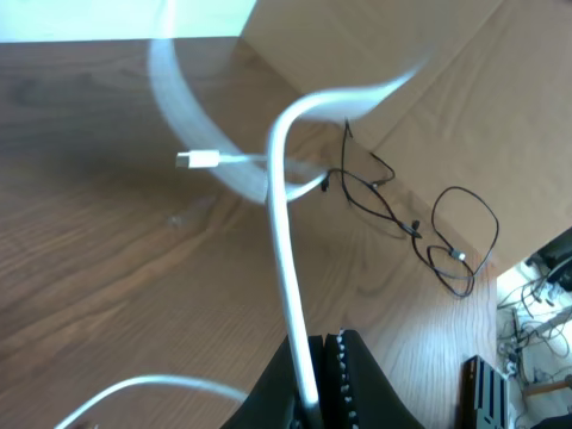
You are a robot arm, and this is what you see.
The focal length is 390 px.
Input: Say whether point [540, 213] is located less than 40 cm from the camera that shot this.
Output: nope
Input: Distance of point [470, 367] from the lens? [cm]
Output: 55.1 cm, roughly.
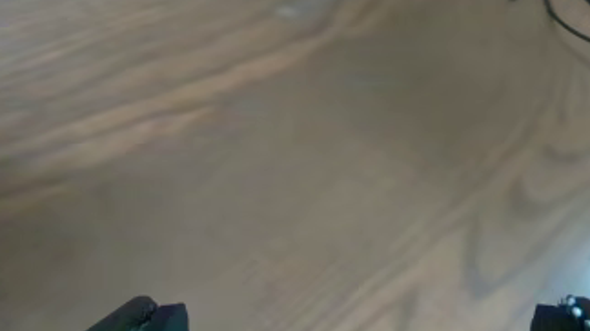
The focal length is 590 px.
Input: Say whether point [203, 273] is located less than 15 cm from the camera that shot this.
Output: nope
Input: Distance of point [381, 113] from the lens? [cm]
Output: 46.3 cm, roughly.
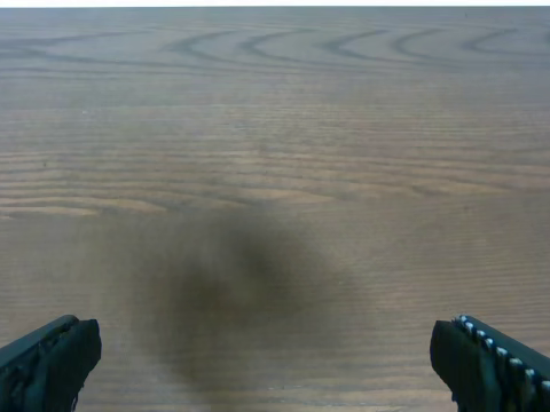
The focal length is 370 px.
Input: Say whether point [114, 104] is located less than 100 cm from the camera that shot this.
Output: yep
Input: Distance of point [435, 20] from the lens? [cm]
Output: 55.0 cm, roughly.
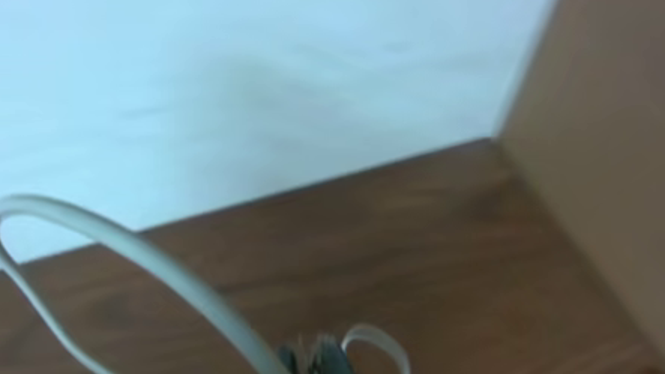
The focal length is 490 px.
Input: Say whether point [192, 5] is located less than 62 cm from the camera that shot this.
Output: yep
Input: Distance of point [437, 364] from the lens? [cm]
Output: 43.1 cm, roughly.
